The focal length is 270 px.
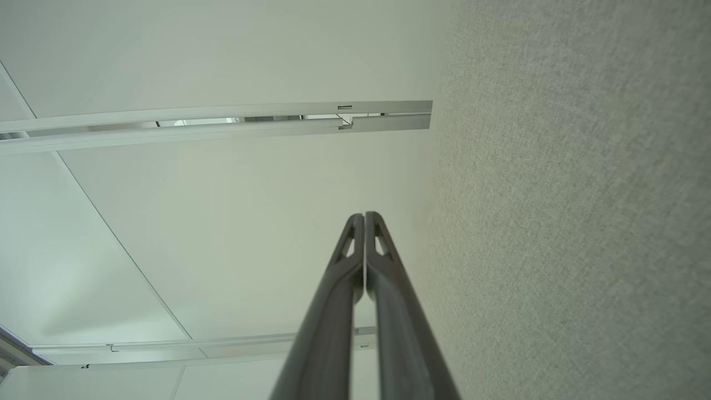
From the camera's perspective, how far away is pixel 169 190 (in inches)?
31.37

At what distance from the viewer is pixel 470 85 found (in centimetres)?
25.4

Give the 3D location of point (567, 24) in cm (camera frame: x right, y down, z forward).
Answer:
(11.6, -9.4, 14.3)

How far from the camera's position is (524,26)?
0.579 feet

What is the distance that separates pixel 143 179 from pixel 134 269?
0.379 meters

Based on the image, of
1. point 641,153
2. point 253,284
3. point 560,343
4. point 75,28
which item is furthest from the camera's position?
point 253,284

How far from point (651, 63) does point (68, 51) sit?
954mm

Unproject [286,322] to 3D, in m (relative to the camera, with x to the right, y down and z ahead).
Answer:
(-0.295, 0.542, 1.194)

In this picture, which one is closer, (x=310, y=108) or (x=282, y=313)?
(x=310, y=108)

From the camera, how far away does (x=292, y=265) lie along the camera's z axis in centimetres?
100.9

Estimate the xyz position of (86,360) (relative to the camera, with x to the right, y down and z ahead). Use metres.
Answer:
(-1.235, 0.750, 1.196)

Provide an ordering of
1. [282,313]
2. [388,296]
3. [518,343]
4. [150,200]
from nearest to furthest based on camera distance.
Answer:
[388,296], [518,343], [150,200], [282,313]

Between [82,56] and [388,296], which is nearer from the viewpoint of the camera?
[388,296]

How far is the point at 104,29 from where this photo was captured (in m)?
0.571

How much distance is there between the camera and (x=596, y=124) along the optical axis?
0.131 meters

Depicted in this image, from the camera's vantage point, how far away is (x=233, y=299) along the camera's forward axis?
108.3 centimetres

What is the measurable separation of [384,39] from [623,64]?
584 mm

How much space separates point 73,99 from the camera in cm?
64.5

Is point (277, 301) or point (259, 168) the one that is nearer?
point (259, 168)

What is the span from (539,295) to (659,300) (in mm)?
71

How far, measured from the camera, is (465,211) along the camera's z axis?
10.61 inches

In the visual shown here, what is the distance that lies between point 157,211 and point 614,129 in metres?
1.018

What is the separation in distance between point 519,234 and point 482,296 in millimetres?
80
